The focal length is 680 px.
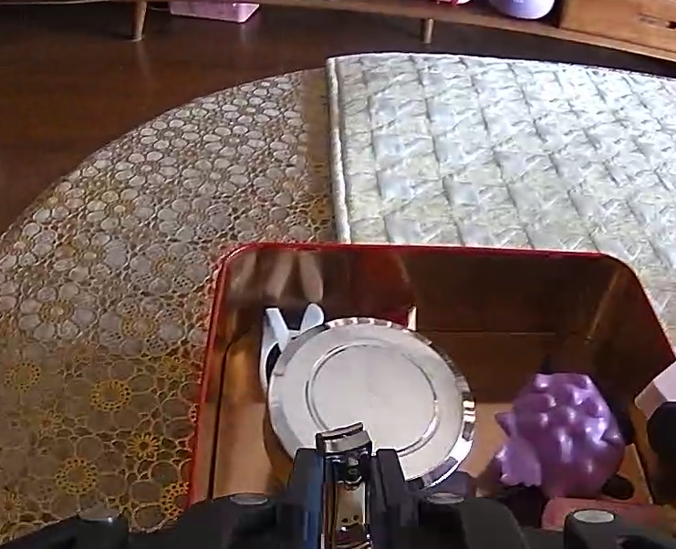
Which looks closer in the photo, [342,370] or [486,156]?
[342,370]

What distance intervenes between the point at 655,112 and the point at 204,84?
1237 mm

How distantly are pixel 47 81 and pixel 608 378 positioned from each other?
164.5 cm

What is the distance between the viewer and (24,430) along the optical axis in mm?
283

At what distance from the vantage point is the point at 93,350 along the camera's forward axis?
1.057 ft

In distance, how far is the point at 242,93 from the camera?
52.7 centimetres

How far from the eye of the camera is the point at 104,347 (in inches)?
12.81

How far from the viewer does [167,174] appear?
0.439 meters

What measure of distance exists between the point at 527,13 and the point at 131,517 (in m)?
1.627

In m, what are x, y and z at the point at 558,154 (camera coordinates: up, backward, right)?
(0.089, -0.480, 0.162)

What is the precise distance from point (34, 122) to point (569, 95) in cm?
128.8

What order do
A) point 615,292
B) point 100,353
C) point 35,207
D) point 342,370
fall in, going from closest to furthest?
point 342,370 → point 615,292 → point 100,353 → point 35,207

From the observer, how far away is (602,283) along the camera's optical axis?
0.978 ft

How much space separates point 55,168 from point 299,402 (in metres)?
1.256

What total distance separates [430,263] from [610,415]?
3.99 inches

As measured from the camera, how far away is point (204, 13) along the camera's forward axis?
183.4 cm

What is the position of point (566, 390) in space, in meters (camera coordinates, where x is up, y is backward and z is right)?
(-0.043, -0.243, 0.085)

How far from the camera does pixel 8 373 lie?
0.307 m

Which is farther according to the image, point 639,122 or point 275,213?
point 639,122

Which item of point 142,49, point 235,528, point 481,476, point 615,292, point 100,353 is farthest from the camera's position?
point 142,49

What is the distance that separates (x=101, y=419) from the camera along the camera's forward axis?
29.2 cm

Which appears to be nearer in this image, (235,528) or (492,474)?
(235,528)

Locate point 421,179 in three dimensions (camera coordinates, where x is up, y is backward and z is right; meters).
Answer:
(0.062, -0.443, 0.055)
